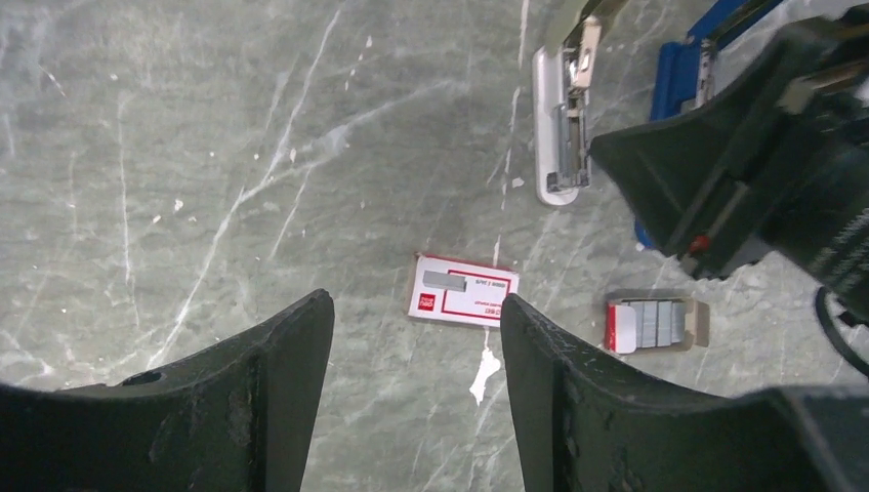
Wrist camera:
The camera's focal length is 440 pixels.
left/right shift for the box located at 460,289: 22mm to the right
end effector approach distance the box located at 460,289: 73mm
